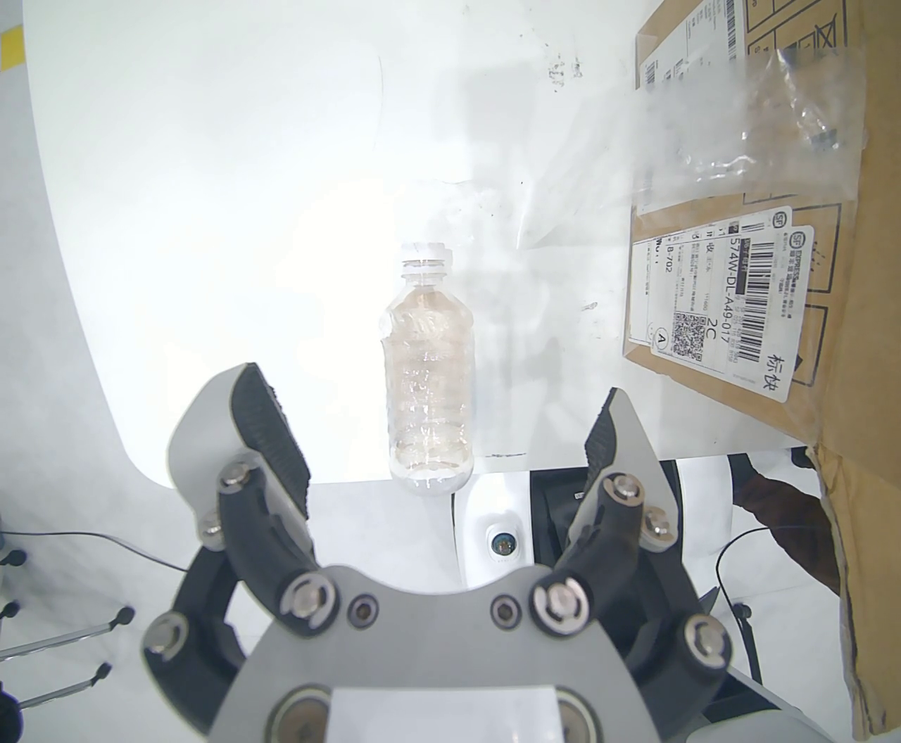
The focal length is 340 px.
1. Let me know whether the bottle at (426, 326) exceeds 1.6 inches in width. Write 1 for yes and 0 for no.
1
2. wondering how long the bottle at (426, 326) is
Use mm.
about 183 millimeters
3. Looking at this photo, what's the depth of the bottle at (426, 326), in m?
about 0.24 meters
